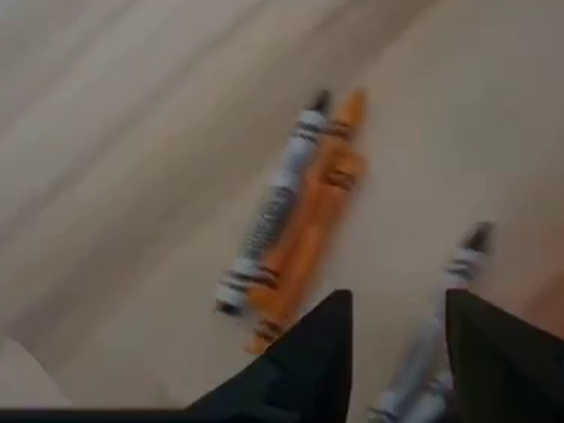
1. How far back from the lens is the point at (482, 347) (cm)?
7.7cm.
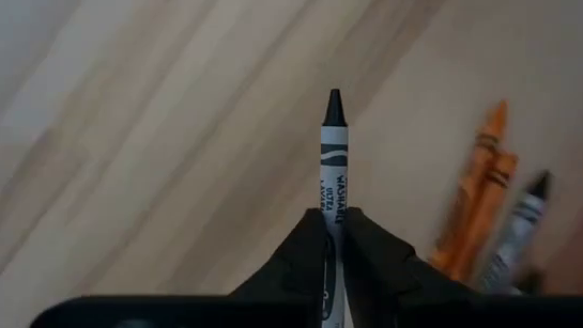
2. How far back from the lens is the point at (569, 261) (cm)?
14.5cm.
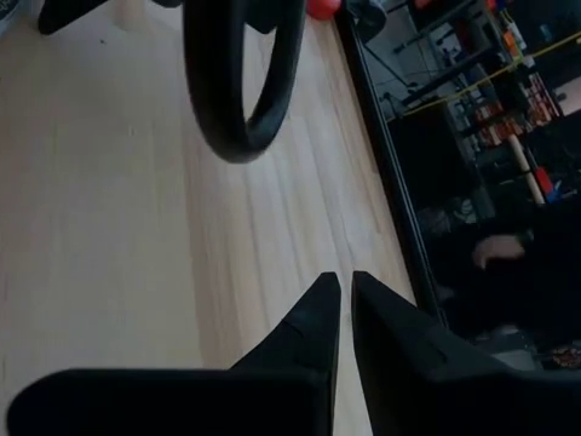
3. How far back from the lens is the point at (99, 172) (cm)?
18.9cm.
